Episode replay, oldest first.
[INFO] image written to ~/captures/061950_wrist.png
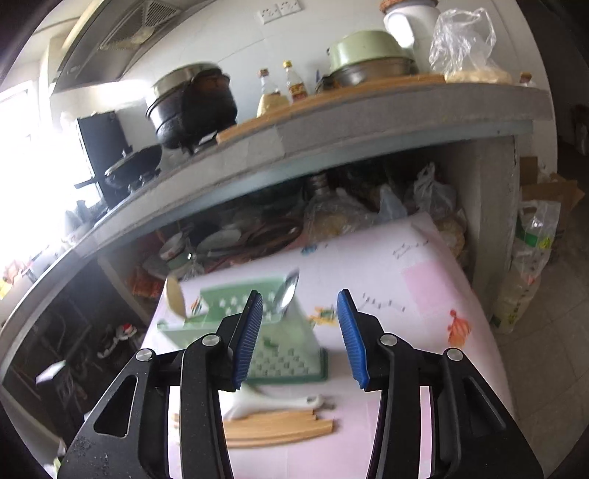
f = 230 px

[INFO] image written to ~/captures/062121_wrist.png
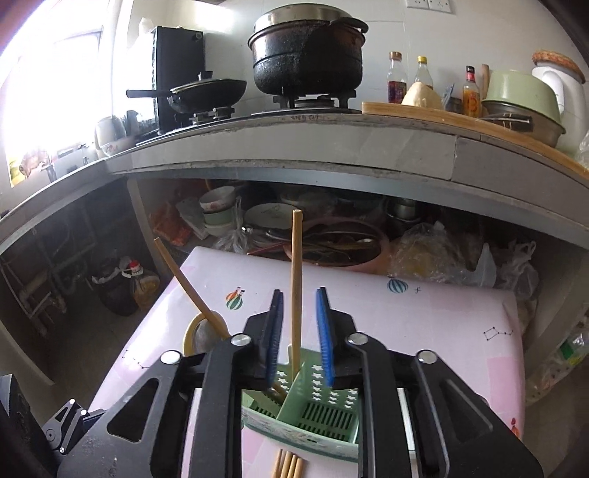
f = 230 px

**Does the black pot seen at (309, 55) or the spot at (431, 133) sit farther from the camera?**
the black pot seen at (309, 55)

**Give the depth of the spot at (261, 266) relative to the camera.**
~46.7 centimeters

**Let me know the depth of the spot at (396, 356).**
~7.0 centimeters

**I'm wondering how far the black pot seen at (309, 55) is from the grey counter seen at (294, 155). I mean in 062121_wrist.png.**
~24.6 centimeters

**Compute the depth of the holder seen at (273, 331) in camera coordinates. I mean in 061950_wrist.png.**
~19.5 centimeters

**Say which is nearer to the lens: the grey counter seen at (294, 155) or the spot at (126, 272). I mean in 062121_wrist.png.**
the grey counter seen at (294, 155)

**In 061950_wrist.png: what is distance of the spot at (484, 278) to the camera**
~49.8 centimeters

